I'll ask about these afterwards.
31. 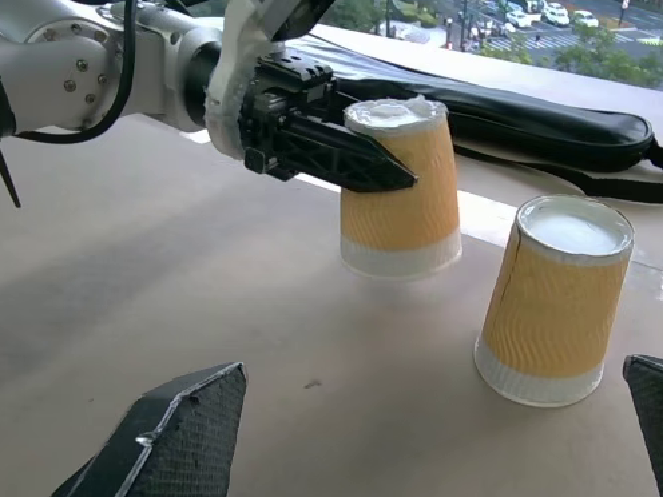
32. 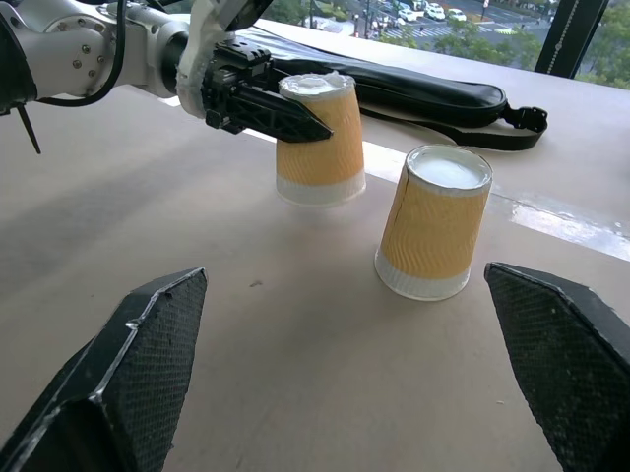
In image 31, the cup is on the right.
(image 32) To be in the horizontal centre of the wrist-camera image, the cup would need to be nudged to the left.
